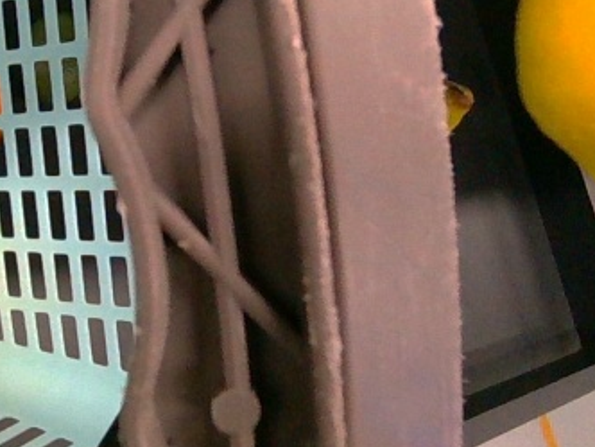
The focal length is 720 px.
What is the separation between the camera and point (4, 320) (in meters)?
0.30

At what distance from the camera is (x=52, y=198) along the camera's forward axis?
0.943 feet

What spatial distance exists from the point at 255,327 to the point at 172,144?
0.067ft

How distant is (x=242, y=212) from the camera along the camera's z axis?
0.07 meters

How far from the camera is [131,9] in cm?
7.0

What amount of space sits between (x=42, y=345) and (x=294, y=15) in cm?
28.1

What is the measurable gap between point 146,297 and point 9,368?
0.27 meters

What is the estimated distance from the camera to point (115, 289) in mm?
288

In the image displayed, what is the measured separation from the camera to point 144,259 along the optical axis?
0.07 meters

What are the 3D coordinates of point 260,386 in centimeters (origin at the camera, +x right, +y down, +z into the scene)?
(-0.4, 1.7, 7.4)

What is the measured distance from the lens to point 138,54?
0.07 metres

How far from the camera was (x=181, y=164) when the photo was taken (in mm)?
73

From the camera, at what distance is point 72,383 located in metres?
0.30

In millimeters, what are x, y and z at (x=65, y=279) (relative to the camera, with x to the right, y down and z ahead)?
(-99, 24, 297)

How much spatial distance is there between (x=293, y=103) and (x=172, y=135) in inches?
0.57

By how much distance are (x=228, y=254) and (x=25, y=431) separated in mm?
248

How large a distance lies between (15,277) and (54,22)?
0.13 metres

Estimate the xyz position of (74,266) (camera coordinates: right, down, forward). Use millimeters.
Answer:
(-93, 18, 290)
